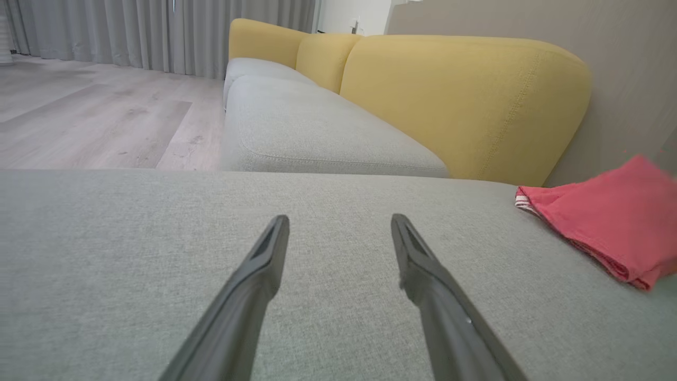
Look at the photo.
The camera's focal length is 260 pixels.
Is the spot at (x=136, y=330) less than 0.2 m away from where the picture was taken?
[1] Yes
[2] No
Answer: 1
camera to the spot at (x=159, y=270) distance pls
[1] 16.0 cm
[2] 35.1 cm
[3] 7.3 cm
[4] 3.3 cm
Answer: 1
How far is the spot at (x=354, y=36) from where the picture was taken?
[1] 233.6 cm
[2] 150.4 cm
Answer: 2
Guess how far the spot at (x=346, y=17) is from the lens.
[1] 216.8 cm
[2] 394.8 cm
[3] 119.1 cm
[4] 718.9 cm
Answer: 1
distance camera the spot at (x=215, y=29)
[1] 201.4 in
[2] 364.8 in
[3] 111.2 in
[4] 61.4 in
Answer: 3
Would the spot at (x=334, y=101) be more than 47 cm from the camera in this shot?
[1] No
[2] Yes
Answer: 2
